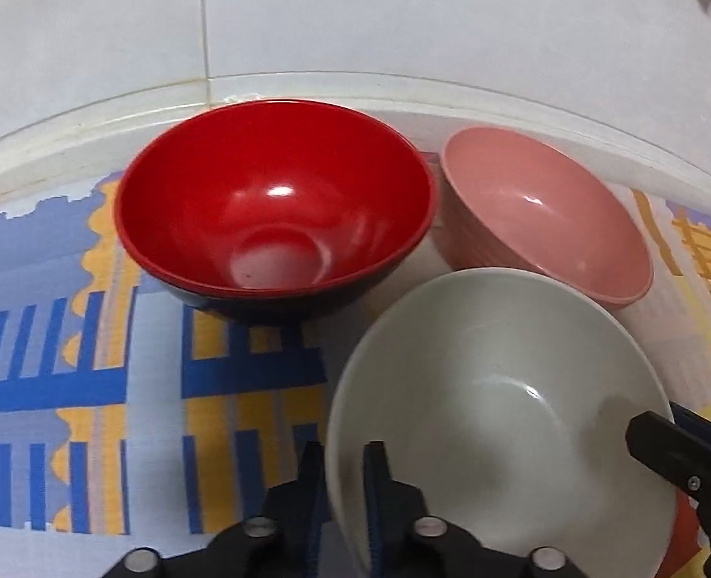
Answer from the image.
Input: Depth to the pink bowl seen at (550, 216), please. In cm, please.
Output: 21.9 cm
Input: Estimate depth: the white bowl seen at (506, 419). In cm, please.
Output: 14.2 cm
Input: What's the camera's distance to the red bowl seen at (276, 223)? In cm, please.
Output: 18.3 cm
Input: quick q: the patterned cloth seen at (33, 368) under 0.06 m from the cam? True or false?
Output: false
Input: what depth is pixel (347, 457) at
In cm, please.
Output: 9.6 cm
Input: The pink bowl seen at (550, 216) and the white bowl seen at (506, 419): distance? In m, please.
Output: 0.140 m
